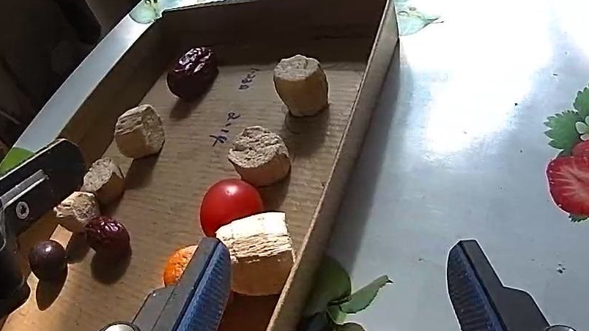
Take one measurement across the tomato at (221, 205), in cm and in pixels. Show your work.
True size ≈ 2.9 cm
Edge pixels: (199, 216), (255, 189)
Apparent size = √((255 − 199)² + (216 − 189)²) = 62 px
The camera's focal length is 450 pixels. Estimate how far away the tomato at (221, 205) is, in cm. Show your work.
Distance = focal length × true size ÷ apparent size = 450 × 2.9 ÷ 62 = 21.0 cm
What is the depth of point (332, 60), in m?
0.289
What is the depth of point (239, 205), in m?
0.194
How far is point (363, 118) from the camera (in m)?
0.226
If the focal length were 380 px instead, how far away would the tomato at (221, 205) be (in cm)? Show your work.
Distance = focal length × true size ÷ apparent size = 380 × 2.9 ÷ 62 = 17.8 cm
